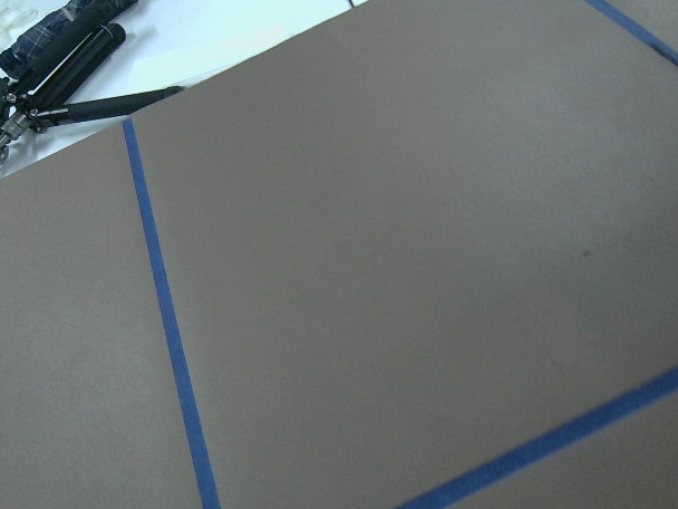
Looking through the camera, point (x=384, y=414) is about 293 mm away.
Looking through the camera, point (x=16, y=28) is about 842 mm away.
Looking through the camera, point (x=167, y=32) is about 747 mm away.
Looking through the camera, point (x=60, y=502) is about 315 mm away.
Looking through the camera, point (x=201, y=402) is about 326 mm away.
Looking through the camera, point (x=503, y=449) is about 269 mm away.
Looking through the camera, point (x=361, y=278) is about 342 mm away.
